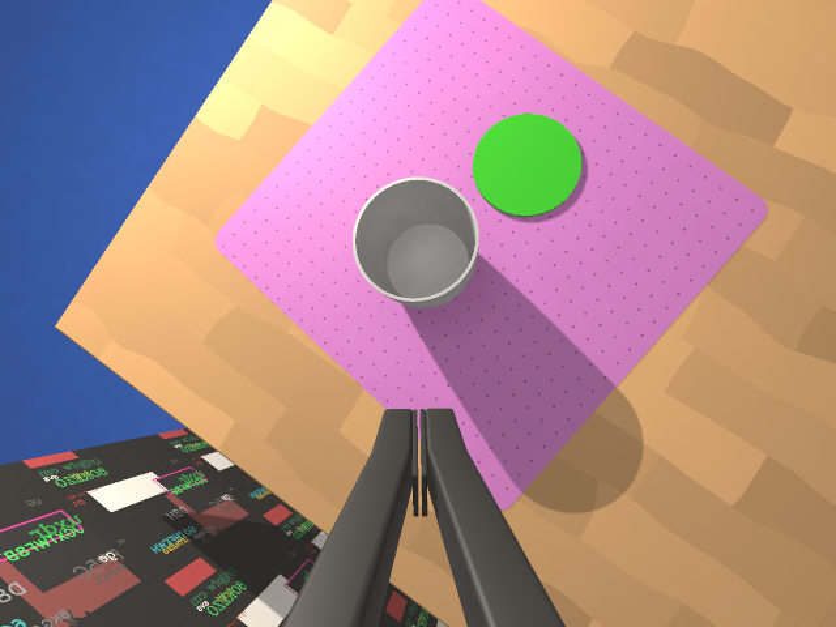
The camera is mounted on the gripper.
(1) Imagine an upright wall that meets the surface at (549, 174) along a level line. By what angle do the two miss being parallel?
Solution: 90 deg
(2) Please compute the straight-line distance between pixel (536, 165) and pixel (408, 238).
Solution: 4.8in
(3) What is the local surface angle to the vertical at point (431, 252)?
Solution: 90 deg
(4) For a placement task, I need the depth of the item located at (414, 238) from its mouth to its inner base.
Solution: 3.0in
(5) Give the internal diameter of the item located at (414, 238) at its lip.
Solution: 3.2in
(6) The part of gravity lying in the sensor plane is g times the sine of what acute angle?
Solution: 10 deg
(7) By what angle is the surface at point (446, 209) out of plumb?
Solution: 5 deg
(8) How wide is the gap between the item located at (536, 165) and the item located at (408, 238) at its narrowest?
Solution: 1.4in
